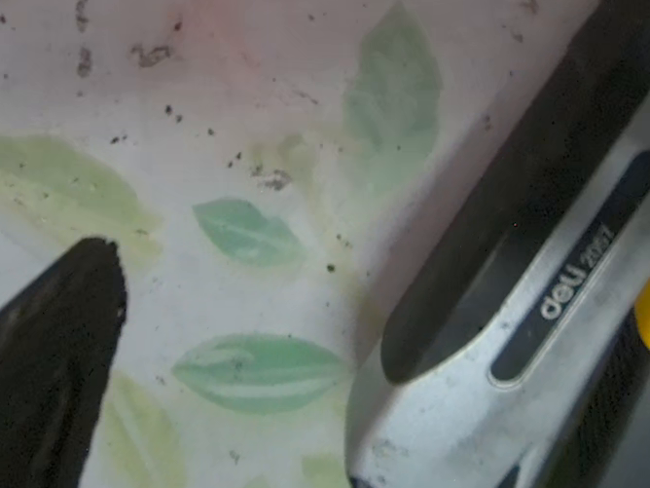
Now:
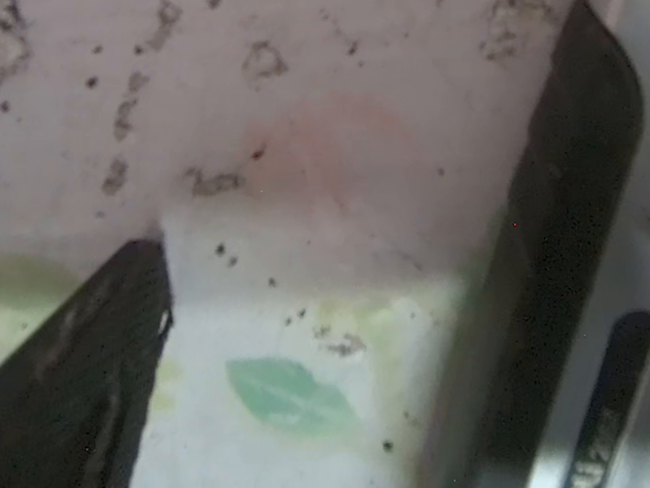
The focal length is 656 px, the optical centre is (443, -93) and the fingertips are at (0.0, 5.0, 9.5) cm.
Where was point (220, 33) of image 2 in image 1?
out of view
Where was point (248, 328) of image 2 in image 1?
[202, 175]
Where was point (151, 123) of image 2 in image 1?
[100, 14]
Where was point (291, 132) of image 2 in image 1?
[197, 4]
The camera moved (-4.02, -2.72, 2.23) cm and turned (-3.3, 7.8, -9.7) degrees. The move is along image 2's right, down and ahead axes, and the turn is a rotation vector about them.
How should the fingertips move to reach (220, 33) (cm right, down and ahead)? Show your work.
Same point in image 1: out of view, so can't triangulate
Depth by eye ≈ 8.3 cm
Right of the camera = (x − centre x) × depth ÷ focal length = (220 − 443) × 8.3 ÷ 656 = -2.8 cm
Down from the camera = (y − centre y) × depth ÷ focal length = (33 − (-93)) × 8.3 ÷ 656 = 1.6 cm
From the fingertips = (right, down, depth) − fingertips = (-2.8, 1.6, 8.3) − (0.0, 5.0, 9.5) = (-2.8, -3.4, -1.2) cm
Is that point where the fingertips would close? no
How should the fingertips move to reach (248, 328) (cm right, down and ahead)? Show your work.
Same point in image 1: (202, 175)
Lens distortion: small
With the camera's turn undone = (202, 175) rotated by (3.3, -7.8, 9.7) degrees = (60, 94)
Disparity in y = 94 − 328 = -234 px
Pixels from centre = 94 − (-93) = 187 px
Depth = (focal length × move down − pixels from centre × move ahead) ÷ disparity = (656 × (-2.72) − 187 × 2.23) ÷ (-234) = (-1784.32 − 417.01) ÷ (-234) = -2201.33 ÷ (-234) = 9.4 cm
Right of the camera ≈ -2.8 cm
Down from the camera ≈ 5.7 cm
From the fingertips = (right, down, depth) − fingertips = (-2.8, 5.7, 9.4) − (0.0, 5.0, 9.5) = (-2.8, 0.7, -0.1) cm
Is that point where the fingertips would close? maybe
